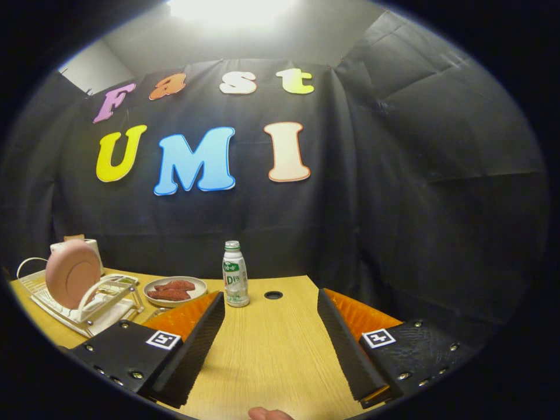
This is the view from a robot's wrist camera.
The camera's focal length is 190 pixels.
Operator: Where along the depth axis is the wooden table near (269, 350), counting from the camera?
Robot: 24.4 cm.
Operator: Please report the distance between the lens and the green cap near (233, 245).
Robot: 43.2 cm.
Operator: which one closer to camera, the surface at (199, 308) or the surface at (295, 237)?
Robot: The surface at (199, 308).
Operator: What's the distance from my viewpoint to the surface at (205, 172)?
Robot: 67.7 cm.
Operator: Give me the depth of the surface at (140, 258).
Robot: 60.9 cm.
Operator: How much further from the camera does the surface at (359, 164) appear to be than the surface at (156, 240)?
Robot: 10.7 cm.
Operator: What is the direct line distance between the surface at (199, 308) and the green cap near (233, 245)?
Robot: 33.2 cm.
